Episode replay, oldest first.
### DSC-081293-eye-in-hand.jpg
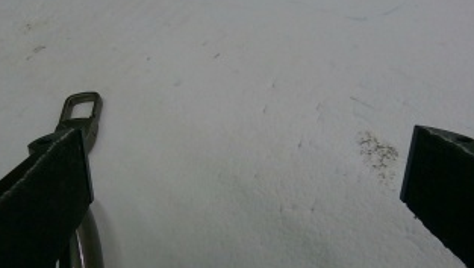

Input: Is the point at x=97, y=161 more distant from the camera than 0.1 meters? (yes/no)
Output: Yes.
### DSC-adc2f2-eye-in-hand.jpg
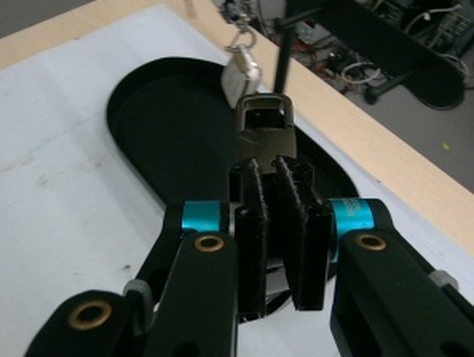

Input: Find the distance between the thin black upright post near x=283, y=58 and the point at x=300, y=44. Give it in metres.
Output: 1.253 meters.
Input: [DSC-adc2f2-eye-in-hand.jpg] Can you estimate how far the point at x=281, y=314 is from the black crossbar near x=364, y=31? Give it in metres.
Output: 0.220 meters.
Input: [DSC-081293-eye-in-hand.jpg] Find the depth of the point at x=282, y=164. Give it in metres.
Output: 0.159 meters.
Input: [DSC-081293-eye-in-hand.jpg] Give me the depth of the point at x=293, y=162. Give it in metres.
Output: 0.160 meters.
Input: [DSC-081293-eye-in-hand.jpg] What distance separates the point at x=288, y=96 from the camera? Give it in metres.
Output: 0.184 meters.
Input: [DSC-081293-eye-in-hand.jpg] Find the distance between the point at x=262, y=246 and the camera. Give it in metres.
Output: 0.137 meters.
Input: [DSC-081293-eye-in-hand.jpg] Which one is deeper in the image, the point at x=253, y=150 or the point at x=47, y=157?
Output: The point at x=253, y=150.
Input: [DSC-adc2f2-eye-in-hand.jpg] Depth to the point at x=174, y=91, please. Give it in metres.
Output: 0.405 meters.
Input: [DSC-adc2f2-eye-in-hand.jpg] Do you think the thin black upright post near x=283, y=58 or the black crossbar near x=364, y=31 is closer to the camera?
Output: The black crossbar.
